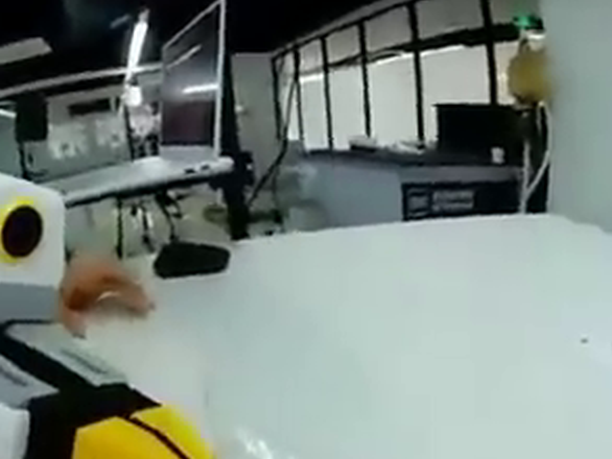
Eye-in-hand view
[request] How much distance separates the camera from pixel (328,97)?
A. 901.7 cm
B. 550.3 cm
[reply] B. 550.3 cm
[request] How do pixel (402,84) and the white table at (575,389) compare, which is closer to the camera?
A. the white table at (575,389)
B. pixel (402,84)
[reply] A. the white table at (575,389)
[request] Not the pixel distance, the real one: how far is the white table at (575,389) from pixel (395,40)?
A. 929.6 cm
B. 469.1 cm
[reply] B. 469.1 cm
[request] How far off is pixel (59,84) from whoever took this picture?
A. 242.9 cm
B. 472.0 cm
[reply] B. 472.0 cm
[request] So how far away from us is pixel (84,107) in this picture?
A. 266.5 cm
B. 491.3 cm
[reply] B. 491.3 cm
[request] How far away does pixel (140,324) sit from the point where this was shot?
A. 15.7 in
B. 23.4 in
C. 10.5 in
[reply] A. 15.7 in
